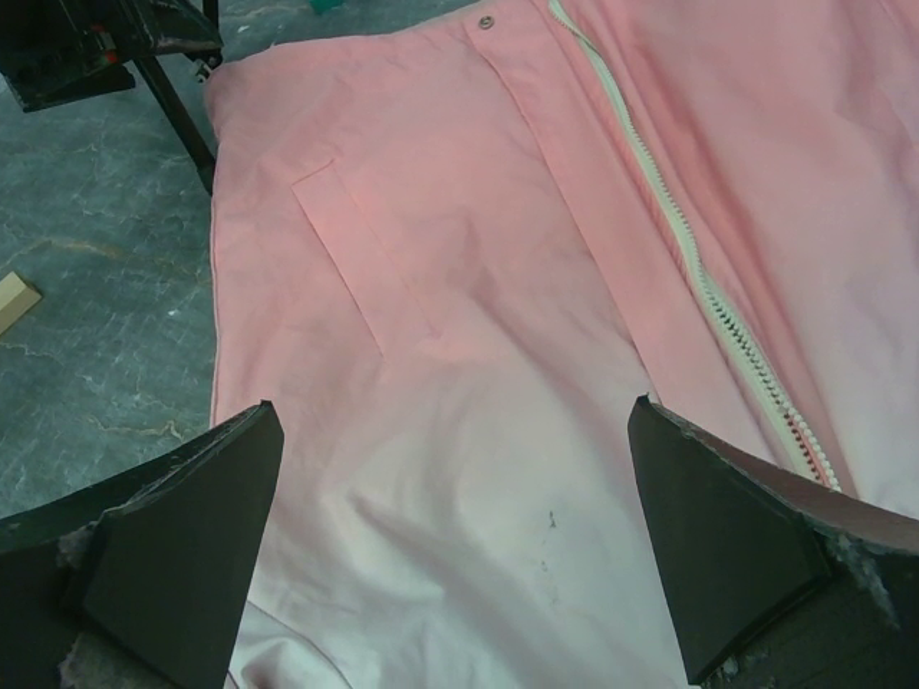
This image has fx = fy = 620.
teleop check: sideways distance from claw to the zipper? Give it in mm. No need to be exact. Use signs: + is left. -124
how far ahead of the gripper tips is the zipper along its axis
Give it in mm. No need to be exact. 105
